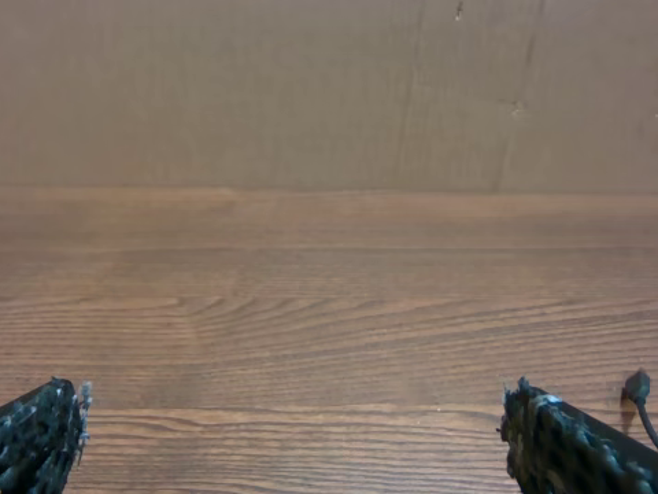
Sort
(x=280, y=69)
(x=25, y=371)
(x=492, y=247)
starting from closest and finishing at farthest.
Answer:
(x=25, y=371)
(x=492, y=247)
(x=280, y=69)

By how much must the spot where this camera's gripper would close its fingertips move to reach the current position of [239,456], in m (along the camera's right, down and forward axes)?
(-0.047, 0.093, 0.171)

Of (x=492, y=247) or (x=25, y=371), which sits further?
(x=492, y=247)

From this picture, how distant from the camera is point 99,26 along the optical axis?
510 mm

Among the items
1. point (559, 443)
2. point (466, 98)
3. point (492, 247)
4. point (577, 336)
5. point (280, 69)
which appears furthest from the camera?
point (466, 98)

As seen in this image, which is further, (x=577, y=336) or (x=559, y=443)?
(x=577, y=336)

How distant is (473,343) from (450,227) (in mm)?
208

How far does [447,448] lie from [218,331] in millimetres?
191

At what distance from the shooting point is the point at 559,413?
0.08 meters

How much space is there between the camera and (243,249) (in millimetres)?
475

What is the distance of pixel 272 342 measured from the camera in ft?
1.16

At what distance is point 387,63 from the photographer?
1.839 feet

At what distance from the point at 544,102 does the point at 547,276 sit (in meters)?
0.27

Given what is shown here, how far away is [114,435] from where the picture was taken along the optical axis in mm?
270

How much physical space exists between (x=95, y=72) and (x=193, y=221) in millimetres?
228

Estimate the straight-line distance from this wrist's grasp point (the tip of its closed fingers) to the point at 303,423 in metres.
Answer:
0.21

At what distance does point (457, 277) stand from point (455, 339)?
0.10m

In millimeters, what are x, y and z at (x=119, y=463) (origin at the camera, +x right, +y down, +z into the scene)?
(-124, 129, 255)

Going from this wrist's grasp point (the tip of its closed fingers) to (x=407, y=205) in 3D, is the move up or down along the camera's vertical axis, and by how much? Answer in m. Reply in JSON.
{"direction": "up", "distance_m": 0.089}

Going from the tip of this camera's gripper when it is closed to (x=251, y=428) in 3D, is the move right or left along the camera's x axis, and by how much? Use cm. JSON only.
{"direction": "left", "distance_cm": 4.3}

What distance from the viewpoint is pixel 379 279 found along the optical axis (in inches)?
17.35

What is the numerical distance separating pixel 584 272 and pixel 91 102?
24.04 inches

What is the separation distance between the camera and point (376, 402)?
1.013 ft

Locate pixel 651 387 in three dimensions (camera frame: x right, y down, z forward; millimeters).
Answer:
(237, 104, 340)

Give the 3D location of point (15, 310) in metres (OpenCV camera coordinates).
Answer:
(-0.270, 0.055, 0.364)

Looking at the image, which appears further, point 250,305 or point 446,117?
point 446,117

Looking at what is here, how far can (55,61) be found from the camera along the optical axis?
52.2 cm
